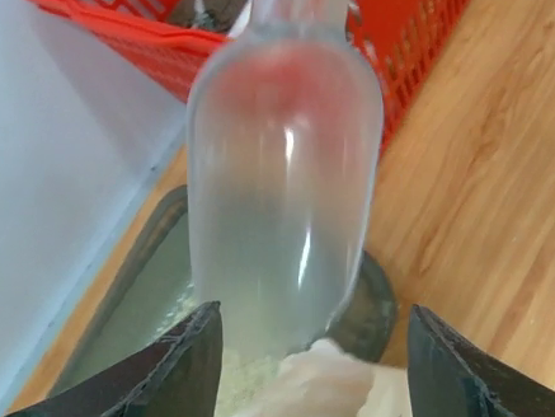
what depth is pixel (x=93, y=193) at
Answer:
67.1 cm
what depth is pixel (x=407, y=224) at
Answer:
52.4 cm
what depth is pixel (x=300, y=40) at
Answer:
14.6 cm
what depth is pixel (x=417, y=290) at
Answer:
49.3 cm
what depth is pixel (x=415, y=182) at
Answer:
53.8 cm
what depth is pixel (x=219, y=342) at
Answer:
13.8 cm
